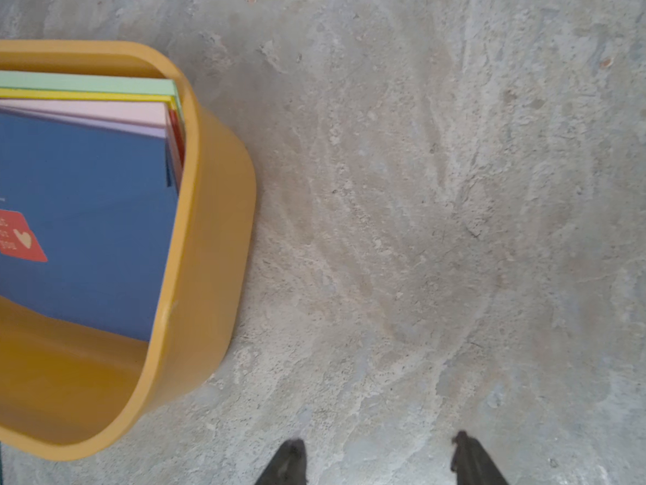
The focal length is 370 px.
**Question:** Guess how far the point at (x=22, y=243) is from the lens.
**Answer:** 21.1 centimeters.

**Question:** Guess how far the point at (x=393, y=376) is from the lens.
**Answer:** 17.7 centimeters.

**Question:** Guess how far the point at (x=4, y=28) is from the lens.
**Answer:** 32.8 centimeters.

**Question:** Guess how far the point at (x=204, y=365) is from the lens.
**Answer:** 18.9 centimeters.

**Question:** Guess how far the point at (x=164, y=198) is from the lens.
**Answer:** 16.8 centimeters.

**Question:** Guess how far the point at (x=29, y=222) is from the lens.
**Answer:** 20.2 centimeters.

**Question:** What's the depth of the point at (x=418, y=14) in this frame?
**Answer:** 19.3 centimeters.

